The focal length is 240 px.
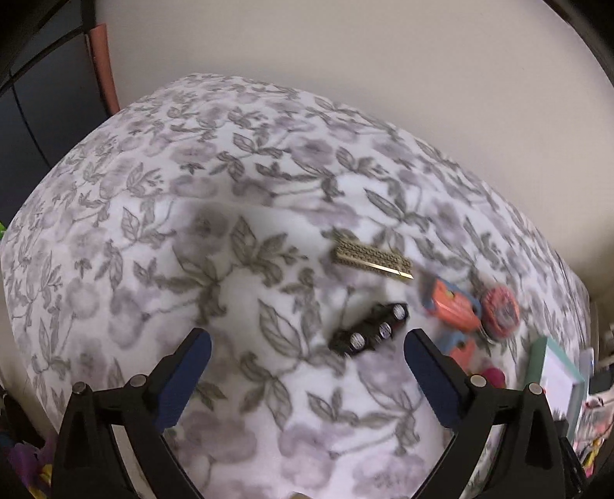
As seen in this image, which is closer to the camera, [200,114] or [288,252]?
[288,252]

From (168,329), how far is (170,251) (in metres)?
0.080

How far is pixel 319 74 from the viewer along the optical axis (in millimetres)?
401

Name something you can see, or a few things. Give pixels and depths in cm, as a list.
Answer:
- gold clip [372,259]: 22.2 cm

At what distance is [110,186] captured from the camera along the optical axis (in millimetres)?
254

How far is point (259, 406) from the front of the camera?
158 millimetres

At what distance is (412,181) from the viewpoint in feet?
1.026

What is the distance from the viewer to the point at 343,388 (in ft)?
0.566

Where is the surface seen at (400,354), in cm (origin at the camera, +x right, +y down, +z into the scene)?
(8.6, 9.5, 19.2)

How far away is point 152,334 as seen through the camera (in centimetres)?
17.2

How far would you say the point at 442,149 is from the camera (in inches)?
14.92

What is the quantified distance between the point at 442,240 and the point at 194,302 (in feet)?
0.937

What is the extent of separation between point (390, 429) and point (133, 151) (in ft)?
1.655

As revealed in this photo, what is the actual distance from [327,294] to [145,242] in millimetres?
201

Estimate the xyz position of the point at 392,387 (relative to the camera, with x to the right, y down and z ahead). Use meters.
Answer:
(0.076, 0.121, 0.175)

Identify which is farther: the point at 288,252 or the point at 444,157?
the point at 444,157

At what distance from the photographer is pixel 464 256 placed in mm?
257
